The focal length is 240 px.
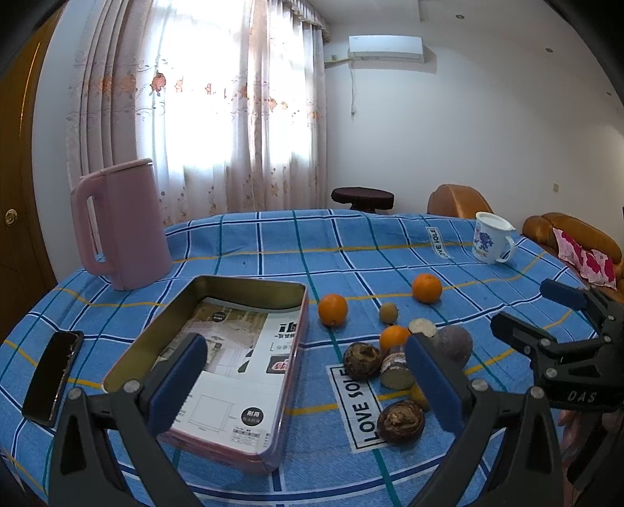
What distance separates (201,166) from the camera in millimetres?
1122

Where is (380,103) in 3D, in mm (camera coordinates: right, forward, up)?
(813, 2037, 1759)

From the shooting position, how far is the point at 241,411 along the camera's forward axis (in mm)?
171

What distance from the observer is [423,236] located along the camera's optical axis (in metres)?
0.484

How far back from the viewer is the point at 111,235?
293 mm

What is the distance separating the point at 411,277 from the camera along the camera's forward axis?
377 mm

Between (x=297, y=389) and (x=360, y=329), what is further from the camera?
(x=360, y=329)

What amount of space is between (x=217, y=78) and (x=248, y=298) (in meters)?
1.353

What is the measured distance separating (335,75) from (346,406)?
2974 millimetres

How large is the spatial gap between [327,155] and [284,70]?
1.092 m

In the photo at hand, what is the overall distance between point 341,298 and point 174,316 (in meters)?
0.200

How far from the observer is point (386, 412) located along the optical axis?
15.5 cm

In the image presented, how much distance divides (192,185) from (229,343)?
1.148 meters

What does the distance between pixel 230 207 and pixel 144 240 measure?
1165mm

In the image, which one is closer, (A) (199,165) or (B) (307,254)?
(B) (307,254)

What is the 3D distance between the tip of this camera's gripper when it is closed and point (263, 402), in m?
0.104

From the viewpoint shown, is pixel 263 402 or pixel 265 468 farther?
pixel 263 402

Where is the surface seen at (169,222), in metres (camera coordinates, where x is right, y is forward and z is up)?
(-0.643, 0.984, 0.211)

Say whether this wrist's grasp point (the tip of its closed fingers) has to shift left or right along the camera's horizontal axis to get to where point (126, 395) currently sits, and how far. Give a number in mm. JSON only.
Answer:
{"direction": "left", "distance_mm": 60}

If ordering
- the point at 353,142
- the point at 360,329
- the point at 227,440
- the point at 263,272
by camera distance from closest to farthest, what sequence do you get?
1. the point at 227,440
2. the point at 360,329
3. the point at 263,272
4. the point at 353,142

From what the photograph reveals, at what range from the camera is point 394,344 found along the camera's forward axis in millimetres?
210

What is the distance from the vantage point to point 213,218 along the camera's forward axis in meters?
0.486

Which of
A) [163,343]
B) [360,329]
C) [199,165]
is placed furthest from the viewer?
[199,165]

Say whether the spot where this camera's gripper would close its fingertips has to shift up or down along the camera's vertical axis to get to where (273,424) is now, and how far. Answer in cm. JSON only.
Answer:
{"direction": "down", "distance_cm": 6.3}

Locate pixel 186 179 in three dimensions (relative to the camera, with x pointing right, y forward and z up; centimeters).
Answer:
(-62.9, 109.7, 46.1)

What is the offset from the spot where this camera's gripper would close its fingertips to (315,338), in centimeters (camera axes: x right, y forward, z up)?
(1.2, 12.9, -4.6)

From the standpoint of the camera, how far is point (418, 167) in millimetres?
2171
